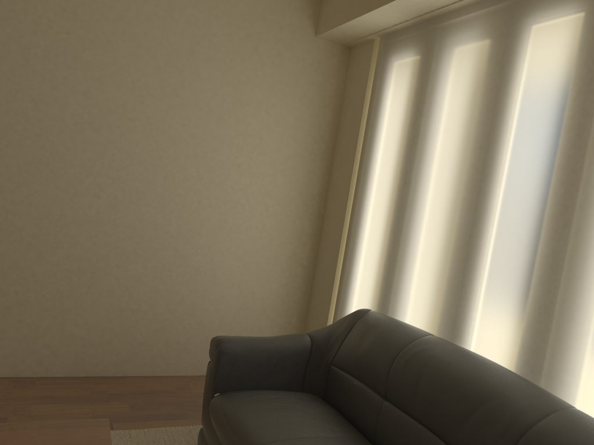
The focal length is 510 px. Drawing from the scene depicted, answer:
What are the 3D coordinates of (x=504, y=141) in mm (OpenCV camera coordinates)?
(967, -379, 2391)

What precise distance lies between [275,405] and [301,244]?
1.71 m

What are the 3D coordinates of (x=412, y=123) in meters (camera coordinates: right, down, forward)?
(0.69, -0.59, 3.07)

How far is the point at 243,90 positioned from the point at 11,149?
1.53 metres

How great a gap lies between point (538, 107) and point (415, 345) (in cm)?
118

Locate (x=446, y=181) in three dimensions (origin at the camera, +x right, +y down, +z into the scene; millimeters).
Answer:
(795, -220, 2726)

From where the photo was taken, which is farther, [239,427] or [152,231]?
[152,231]

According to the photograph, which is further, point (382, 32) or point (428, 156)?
point (382, 32)

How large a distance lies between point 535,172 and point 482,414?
104 centimetres

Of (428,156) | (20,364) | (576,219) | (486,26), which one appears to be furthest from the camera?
(20,364)

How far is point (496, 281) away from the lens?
2343mm

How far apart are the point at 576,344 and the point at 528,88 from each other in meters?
1.12

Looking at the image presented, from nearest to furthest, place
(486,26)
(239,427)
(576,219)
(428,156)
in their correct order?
(576,219), (239,427), (486,26), (428,156)

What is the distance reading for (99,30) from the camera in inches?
127

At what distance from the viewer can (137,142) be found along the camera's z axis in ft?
11.2

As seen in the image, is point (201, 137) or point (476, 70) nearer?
point (476, 70)

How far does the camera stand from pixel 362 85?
3692 mm

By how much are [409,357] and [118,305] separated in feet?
6.94

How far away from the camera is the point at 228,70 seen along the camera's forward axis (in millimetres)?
3582

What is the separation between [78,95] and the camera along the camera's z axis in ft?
10.6

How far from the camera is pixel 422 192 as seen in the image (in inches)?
114

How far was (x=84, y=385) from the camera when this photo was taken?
3.34 metres

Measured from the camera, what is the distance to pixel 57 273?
3.32 m
